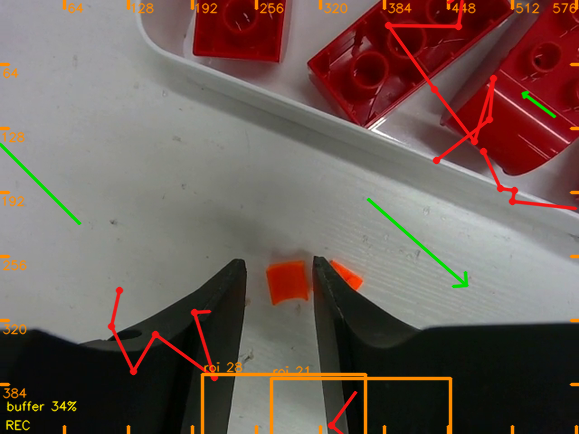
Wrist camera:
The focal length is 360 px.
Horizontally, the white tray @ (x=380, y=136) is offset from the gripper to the right.
